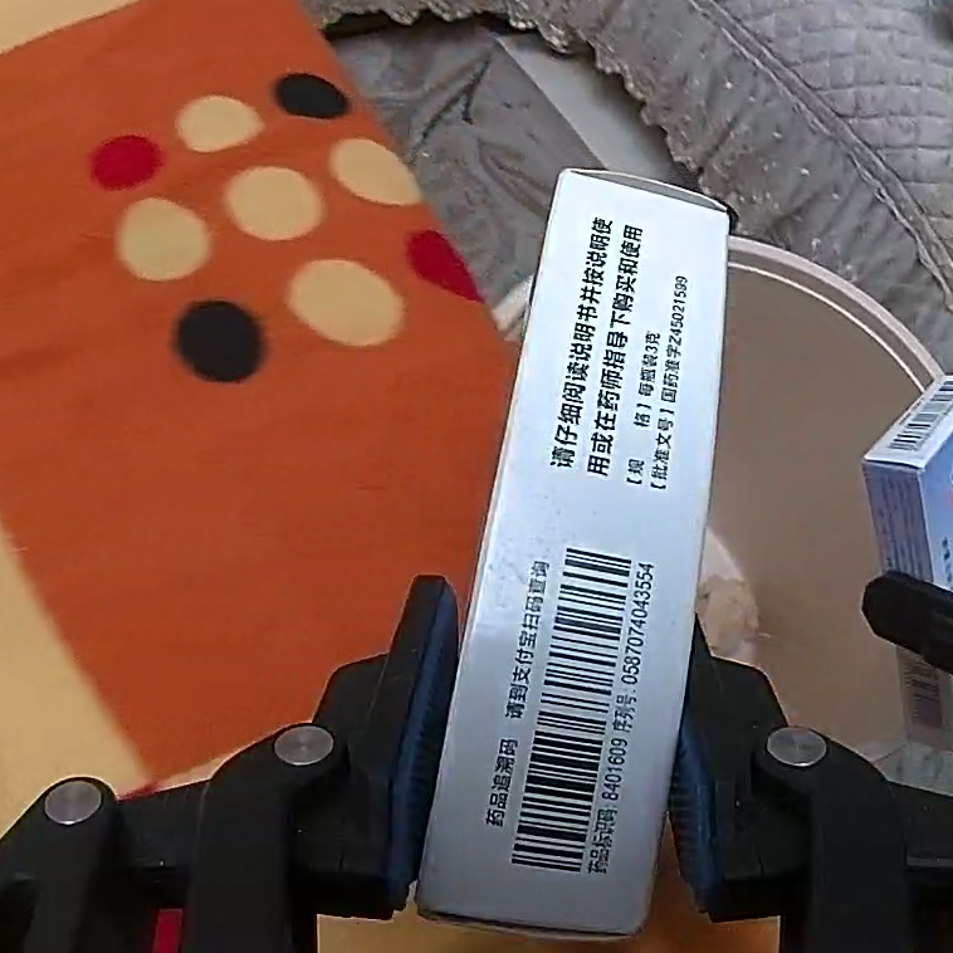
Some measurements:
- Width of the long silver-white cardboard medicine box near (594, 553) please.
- 3 centimeters
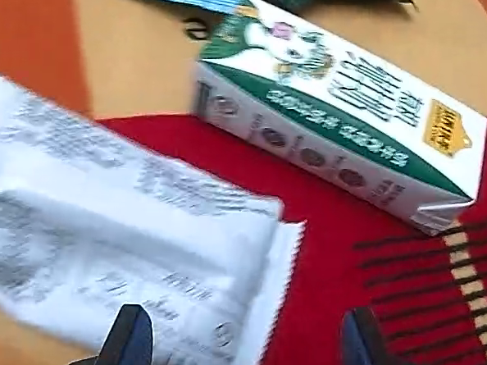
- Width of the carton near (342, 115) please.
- 6 centimeters
